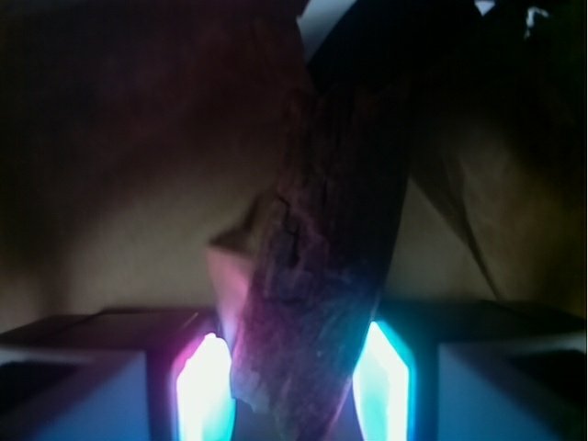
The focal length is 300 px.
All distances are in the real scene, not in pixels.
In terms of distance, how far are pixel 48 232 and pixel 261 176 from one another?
0.150 feet

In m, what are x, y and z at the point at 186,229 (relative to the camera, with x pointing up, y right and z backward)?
(-0.001, -0.019, -0.063)

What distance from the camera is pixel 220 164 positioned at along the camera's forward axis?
2.41 inches

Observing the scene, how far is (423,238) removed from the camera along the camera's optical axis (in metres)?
0.063

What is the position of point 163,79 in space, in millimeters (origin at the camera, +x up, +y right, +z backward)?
(28, -23, -58)

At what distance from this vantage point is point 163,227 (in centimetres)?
6.3

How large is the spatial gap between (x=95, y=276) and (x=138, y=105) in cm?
3.6

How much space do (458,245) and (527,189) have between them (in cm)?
1.7

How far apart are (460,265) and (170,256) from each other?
0.062m

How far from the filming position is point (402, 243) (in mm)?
64

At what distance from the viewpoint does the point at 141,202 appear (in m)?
0.061

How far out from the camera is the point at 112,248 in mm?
62

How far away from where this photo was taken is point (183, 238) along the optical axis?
0.207 ft

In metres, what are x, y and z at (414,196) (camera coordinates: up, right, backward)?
(0.006, 0.028, -0.062)

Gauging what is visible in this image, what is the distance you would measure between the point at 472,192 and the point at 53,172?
3.32 inches

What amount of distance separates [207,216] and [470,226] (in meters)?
0.054

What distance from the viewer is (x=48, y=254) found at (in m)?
0.061

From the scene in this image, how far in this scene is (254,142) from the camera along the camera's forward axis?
61mm
